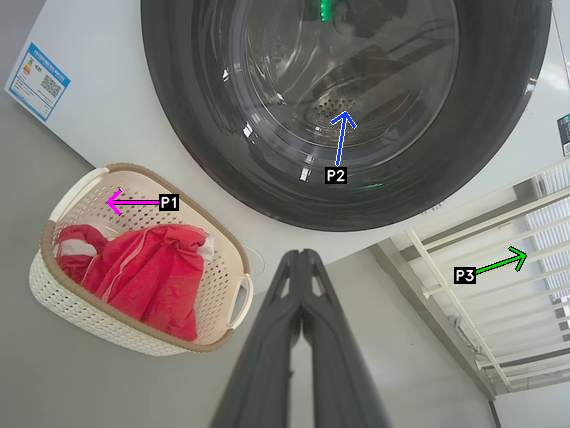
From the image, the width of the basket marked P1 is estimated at 28.5 cm.
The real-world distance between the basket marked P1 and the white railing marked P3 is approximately 188.0 cm.
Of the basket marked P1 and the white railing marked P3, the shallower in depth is the basket.
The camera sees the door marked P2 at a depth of 44.9 cm.
